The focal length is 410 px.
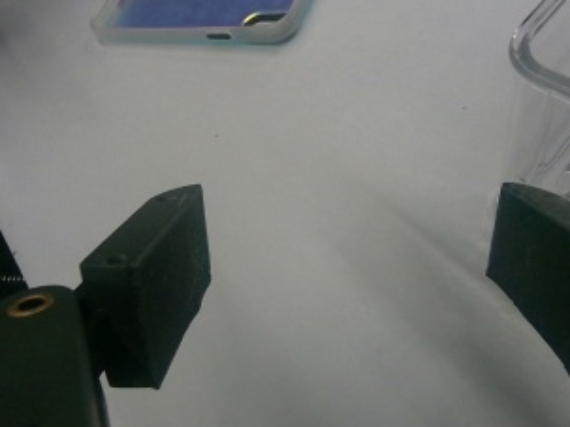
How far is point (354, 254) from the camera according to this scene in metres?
0.15

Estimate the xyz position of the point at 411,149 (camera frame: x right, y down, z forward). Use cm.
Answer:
(5.0, -2.5, 15.7)

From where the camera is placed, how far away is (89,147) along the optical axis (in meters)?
0.23

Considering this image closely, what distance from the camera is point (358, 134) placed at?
17.0cm

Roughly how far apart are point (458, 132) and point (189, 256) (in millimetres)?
113

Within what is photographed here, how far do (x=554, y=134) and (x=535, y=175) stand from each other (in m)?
0.02

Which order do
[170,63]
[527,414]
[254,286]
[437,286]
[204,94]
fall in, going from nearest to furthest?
[527,414] < [437,286] < [254,286] < [204,94] < [170,63]

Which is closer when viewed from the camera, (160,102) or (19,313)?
(19,313)

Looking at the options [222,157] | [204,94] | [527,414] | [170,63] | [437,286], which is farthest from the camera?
[170,63]

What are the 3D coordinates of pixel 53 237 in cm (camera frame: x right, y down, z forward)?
(-11.3, 1.2, 21.1)

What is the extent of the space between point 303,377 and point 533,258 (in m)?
0.09

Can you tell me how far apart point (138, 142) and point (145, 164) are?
0.02 meters

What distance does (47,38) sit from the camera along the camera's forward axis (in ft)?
0.98

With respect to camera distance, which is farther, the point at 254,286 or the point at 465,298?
the point at 254,286

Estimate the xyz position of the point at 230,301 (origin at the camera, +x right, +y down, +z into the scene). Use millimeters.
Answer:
(-21, 34, 159)

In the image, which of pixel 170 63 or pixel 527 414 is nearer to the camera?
pixel 527 414

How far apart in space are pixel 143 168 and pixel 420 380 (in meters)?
0.16

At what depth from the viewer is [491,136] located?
0.15 metres

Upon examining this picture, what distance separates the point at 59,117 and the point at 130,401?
17.6 centimetres

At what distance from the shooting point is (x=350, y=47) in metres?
0.19

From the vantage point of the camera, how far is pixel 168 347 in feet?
0.28

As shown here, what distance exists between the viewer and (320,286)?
14.8cm

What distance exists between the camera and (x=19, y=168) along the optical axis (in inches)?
9.68
